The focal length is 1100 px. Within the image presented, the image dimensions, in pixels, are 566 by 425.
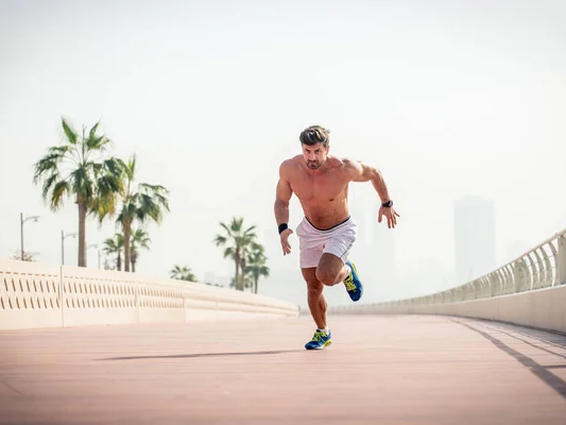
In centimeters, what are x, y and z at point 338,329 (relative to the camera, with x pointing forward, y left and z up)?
(1886, -95, -202)

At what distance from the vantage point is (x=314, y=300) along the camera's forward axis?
11.1 m

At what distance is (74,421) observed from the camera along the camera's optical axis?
4.84 metres

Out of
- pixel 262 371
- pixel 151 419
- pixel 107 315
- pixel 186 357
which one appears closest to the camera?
pixel 151 419

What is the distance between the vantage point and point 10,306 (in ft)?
64.2

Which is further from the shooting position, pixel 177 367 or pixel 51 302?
pixel 51 302

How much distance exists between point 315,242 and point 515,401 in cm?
556

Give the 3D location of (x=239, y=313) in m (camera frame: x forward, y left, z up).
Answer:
(54.82, 2.17, -5.06)

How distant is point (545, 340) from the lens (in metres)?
12.2

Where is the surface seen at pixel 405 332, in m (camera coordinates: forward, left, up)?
(16.67, -1.86, -1.81)

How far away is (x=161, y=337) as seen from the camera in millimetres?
15185

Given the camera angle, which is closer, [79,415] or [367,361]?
[79,415]

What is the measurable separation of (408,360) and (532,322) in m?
9.42

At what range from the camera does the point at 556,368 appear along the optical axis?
7.68 m

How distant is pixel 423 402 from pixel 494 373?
6.36 feet

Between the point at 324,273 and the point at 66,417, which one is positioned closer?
the point at 66,417

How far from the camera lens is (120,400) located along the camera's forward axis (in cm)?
571

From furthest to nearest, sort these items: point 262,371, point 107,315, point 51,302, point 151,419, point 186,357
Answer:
point 107,315 > point 51,302 > point 186,357 > point 262,371 > point 151,419

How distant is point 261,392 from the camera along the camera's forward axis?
607 cm

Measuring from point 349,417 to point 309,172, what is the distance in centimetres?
582

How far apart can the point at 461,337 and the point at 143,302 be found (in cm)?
1797

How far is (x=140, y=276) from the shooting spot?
101ft

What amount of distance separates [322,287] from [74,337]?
17.0ft
